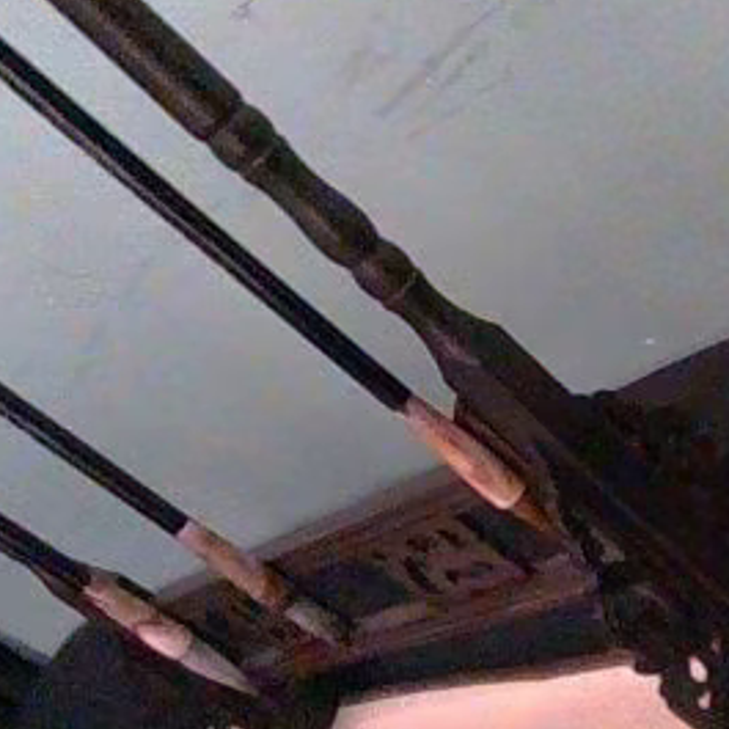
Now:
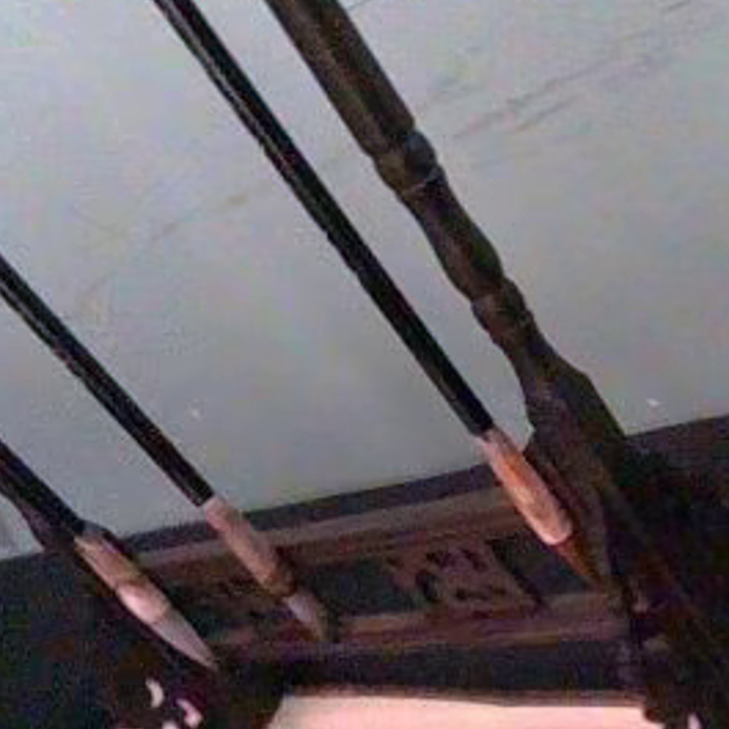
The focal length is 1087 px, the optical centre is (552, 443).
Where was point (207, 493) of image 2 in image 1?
[181, 521]
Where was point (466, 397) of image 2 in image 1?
[377, 374]
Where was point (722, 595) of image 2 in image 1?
[710, 529]
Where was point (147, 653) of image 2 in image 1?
[183, 687]
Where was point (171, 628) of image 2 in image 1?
[200, 660]
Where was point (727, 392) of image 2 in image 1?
[720, 316]
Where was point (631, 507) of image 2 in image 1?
[577, 455]
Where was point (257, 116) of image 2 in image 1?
[77, 125]
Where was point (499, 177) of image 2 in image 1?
[436, 143]
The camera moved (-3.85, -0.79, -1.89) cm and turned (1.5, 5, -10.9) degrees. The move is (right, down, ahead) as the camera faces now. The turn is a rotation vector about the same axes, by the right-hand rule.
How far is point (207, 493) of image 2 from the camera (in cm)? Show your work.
Same point in image 1: (181, 521)
Lens distortion: small
Corrected for the turn = (181, 521) rotated by (-1.5, -5, 10.9) degrees = (60, 469)
Shift in x = 60 - 207 = -147 px
Pixels from centre = 60 - 552 = -492 px
Depth = (focal length * move right - pixels from centre * move ahead) / shift = (1087 * (-3.85) - (-492) * (-1.89)) / (-147) = (-4184.95 - 929.88) / (-147) = -5114.83 / (-147) = 34.8 cm
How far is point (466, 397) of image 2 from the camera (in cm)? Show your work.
Same point in image 1: (377, 374)
Lens distortion: small
Corrected for the turn = (377, 374) rotated by (-1.5, -5, 10.9) degrees = (293, 360)
Shift in x = 293 - 466 = -173 px
Pixels from centre = 293 - 552 = -259 px
Depth = (focal length * move right - pixels from centre * move ahead) / shift = (1087 * (-3.85) - (-259) * (-1.89)) / (-173) = (-4184.95 - 489.51) / (-173) = -4674.46 / (-173) = 27.0 cm
